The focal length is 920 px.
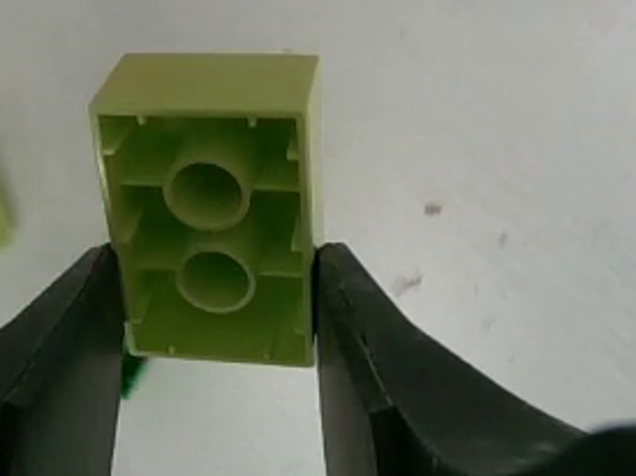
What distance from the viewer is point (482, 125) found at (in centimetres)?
29.5

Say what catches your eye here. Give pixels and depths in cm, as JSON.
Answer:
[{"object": "lime brick", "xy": [204, 192], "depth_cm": 13.5}]

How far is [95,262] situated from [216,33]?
7.24 inches

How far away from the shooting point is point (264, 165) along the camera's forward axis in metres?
0.13

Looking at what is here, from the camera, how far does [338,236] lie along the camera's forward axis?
1.030 feet

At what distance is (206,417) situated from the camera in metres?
0.34

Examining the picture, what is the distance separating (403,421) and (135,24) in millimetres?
252

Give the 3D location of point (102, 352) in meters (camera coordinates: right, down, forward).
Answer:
(-0.028, 0.015, 0.121)

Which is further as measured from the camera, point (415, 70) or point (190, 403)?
point (190, 403)

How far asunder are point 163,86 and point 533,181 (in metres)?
0.19

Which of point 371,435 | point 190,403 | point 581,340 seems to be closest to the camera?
point 371,435

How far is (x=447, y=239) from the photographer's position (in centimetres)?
30.8

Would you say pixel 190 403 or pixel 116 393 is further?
pixel 190 403

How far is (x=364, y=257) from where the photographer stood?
31.5 cm

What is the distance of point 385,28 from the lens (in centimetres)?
29.1

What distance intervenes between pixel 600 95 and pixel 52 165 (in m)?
0.19

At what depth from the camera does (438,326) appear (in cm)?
31.7

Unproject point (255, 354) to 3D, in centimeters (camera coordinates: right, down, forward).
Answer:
(-1.0, 1.8, 14.6)
